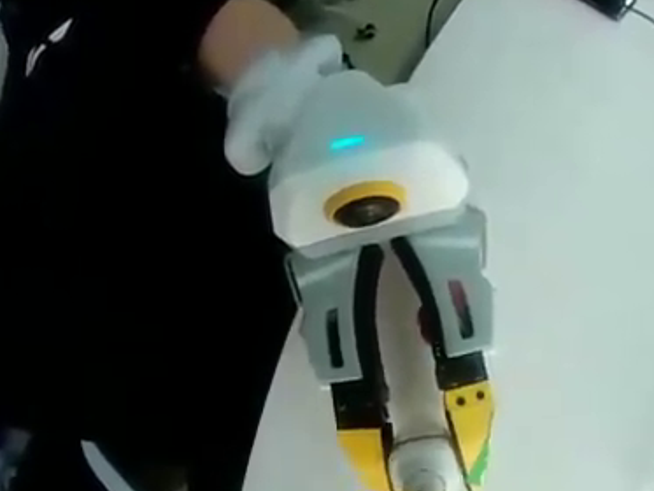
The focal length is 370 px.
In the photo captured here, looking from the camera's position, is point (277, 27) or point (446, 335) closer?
point (446, 335)

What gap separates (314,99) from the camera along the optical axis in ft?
0.394

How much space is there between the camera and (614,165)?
0.703ft

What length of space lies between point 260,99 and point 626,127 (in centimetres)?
27.6

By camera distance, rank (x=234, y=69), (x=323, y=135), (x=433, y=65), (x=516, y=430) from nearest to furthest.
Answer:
(x=323, y=135), (x=516, y=430), (x=433, y=65), (x=234, y=69)

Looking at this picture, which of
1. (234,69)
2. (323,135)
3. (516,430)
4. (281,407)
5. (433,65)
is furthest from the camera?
(234,69)

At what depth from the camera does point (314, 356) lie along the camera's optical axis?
0.533 ft

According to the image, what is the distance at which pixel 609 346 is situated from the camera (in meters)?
0.186

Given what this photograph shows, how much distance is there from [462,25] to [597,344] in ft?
0.933

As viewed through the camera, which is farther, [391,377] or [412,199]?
[391,377]

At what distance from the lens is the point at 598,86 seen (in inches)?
9.19

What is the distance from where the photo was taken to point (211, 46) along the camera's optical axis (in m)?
0.297

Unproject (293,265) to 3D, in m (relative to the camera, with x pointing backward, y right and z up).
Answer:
(-0.176, -0.016, -0.009)

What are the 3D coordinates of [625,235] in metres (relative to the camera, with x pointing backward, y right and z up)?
(-0.200, 0.203, 0.017)

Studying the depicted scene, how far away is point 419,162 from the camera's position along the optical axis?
11.0 centimetres

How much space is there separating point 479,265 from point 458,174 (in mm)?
52

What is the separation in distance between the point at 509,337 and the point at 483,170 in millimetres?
114

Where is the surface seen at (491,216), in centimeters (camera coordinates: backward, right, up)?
(-22.6, 10.5, 2.1)

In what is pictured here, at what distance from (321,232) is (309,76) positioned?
0.057m

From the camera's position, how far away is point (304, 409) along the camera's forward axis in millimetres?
225

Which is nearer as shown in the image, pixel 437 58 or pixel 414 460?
pixel 414 460

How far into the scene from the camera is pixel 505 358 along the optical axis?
20.1cm

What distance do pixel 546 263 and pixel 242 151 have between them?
19.3cm
